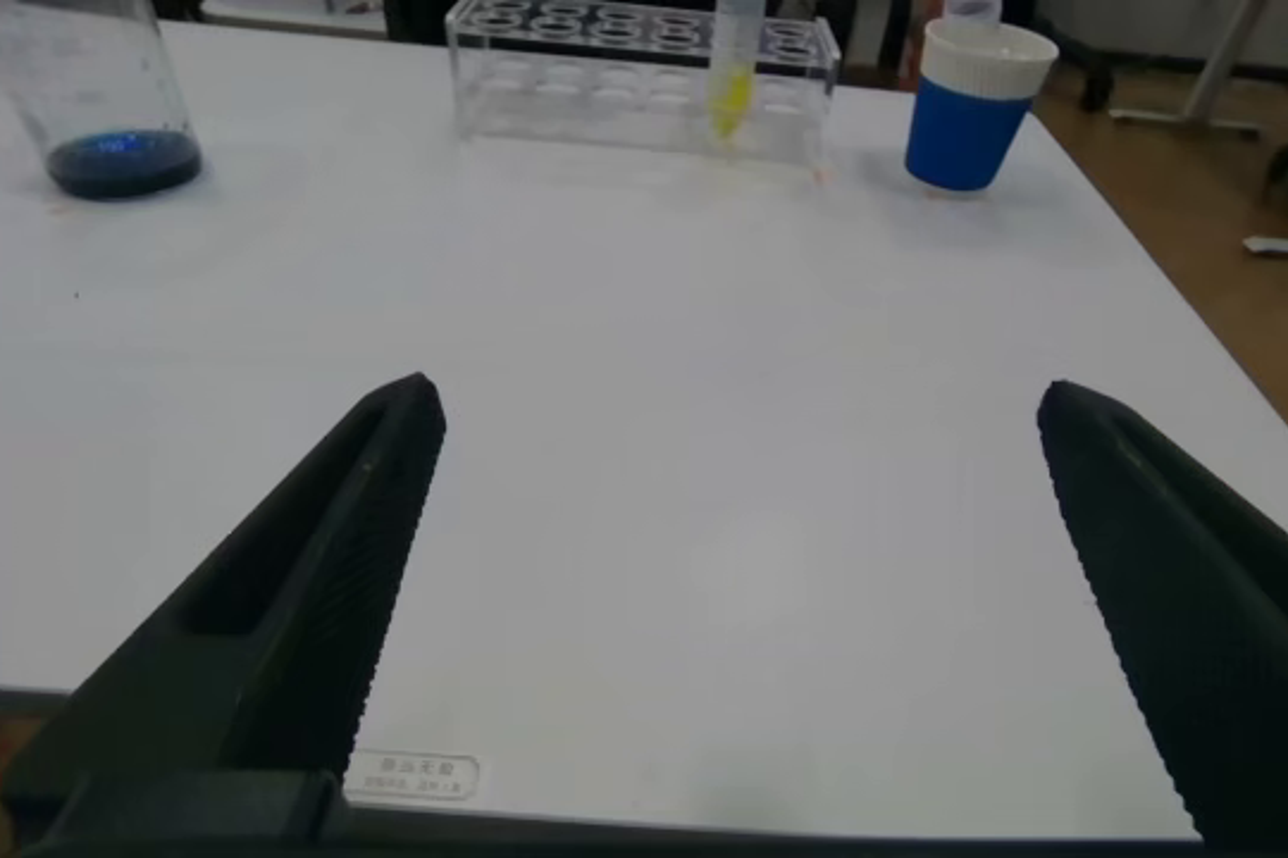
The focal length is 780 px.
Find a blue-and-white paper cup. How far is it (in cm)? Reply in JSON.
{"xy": [988, 63], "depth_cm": 43.2}
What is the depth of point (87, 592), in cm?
24.2
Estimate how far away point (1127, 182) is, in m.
2.337
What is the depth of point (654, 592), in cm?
26.0
